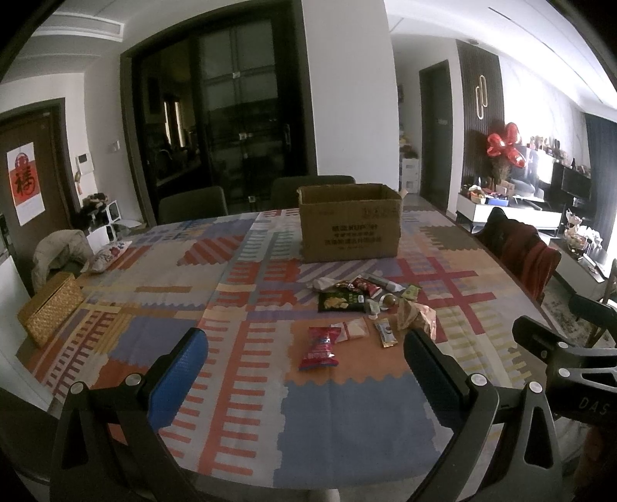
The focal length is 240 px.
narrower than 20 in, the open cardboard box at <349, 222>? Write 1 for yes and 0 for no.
1
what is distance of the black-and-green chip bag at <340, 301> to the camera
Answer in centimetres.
Estimated at 43.1 cm.
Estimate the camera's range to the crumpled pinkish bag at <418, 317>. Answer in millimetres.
Depth: 345 mm.
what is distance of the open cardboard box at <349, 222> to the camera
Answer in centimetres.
51.4 cm, roughly.
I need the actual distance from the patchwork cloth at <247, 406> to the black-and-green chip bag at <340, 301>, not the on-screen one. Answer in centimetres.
About 24.6 cm apart.
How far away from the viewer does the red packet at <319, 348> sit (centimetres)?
Roughly 32.5 cm from the viewpoint.
